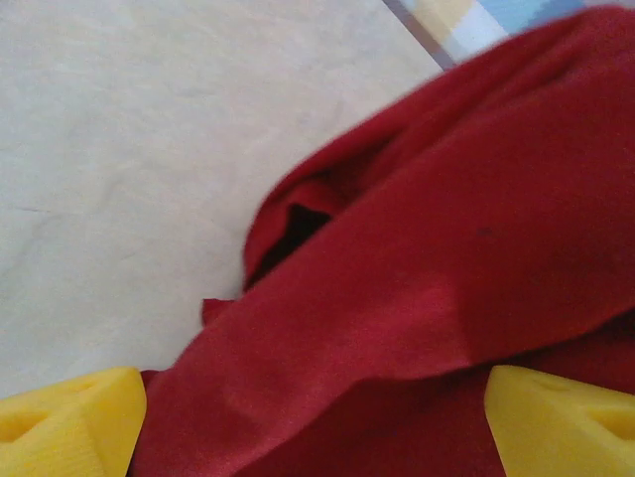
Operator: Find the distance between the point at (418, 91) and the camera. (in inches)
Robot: ~6.0 in.
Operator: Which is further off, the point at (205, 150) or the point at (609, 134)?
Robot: The point at (205, 150).
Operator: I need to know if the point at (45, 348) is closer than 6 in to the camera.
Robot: No.
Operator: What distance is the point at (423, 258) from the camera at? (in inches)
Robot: ~3.9 in.
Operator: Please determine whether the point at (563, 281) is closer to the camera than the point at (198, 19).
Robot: Yes.
